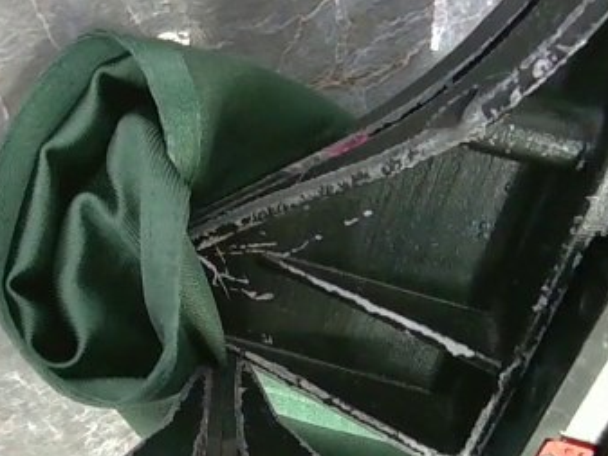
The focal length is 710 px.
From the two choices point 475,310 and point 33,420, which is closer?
point 475,310

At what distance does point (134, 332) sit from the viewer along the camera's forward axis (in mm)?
139

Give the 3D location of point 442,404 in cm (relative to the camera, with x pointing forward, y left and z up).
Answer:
(13.5, -2.6, -3.4)

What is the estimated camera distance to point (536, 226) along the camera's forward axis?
122 millimetres

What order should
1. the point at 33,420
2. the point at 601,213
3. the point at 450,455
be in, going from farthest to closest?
the point at 33,420 → the point at 450,455 → the point at 601,213

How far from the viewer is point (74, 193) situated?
0.145m

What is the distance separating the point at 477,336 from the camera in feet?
0.416

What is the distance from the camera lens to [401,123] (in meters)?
0.124

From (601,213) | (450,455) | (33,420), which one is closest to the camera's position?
(601,213)

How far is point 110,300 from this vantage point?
0.138 m

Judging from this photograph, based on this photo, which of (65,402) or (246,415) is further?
(65,402)

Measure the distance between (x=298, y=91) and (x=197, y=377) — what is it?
2.42 inches

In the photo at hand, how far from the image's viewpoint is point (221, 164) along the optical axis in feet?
0.461

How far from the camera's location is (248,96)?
0.467 ft

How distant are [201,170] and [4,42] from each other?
47mm

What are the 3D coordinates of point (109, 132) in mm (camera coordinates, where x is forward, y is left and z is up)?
(143, 40, 19)

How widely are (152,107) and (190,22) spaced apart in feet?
0.078

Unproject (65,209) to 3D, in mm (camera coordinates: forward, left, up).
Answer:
(145, 50, 4)

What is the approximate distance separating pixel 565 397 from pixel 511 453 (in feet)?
0.049

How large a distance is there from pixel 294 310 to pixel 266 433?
0.122ft

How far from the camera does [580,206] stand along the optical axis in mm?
110

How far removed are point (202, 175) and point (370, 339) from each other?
45 mm

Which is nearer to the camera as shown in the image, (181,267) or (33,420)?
(181,267)
